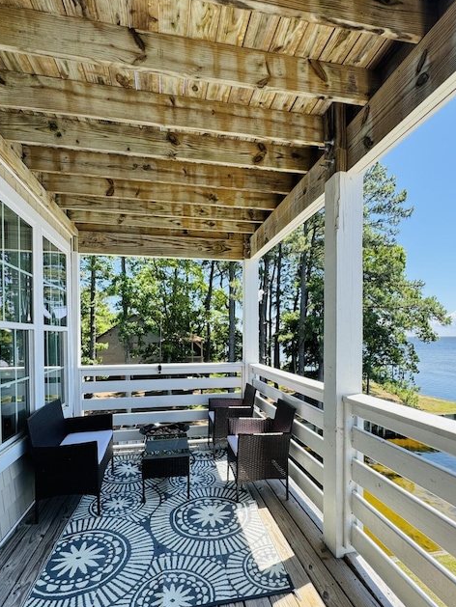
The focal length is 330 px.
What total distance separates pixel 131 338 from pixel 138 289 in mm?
1616

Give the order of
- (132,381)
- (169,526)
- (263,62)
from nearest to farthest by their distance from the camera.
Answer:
(263,62) → (169,526) → (132,381)

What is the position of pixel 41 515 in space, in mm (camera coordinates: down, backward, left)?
(1736, -2541, 1515)

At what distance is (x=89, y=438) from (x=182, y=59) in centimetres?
299

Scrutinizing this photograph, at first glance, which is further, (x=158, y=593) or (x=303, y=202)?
(x=303, y=202)

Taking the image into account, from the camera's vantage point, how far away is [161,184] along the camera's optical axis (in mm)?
3533

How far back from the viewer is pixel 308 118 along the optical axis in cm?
246

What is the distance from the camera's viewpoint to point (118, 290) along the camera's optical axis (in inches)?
441

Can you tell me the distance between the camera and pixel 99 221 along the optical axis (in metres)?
4.21

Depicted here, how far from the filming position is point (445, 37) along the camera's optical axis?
1.50 m

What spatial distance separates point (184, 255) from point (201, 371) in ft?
5.41

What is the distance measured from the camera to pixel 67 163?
3002 millimetres

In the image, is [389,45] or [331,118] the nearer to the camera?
[389,45]

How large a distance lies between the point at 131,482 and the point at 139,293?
847 centimetres

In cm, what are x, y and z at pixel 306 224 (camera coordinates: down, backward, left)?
(-234, -1066, -245)

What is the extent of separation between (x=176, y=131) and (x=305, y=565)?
3.17m

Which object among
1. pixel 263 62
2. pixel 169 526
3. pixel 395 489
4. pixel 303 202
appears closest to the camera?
pixel 395 489

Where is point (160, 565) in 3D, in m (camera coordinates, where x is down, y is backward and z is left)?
(1.65, -1.91, 0.42)

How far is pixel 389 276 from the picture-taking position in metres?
9.37

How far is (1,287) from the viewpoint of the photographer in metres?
2.54

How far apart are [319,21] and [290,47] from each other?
0.43 metres

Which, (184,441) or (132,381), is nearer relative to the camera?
(184,441)

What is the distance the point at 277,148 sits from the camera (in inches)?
110
